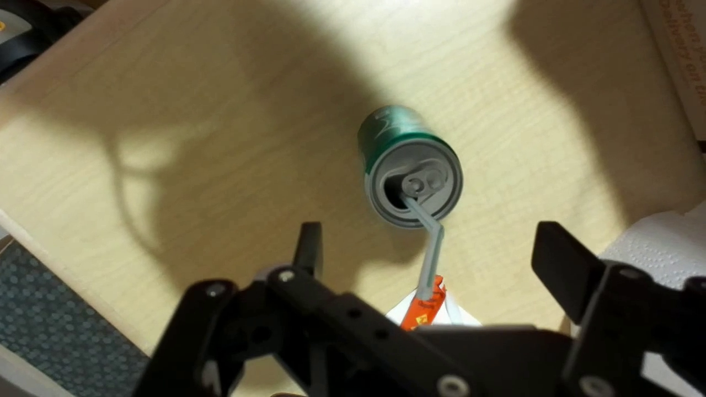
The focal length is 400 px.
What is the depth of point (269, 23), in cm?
28.9
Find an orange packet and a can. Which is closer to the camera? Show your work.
Orange packet: pixel (422, 310), depth ≈ 37.6 cm
Can: pixel (410, 160), depth ≈ 22.4 cm
Compare the depths: 22.4 < 37.6
Closer: can
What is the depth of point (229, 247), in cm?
35.3
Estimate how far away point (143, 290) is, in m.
0.365
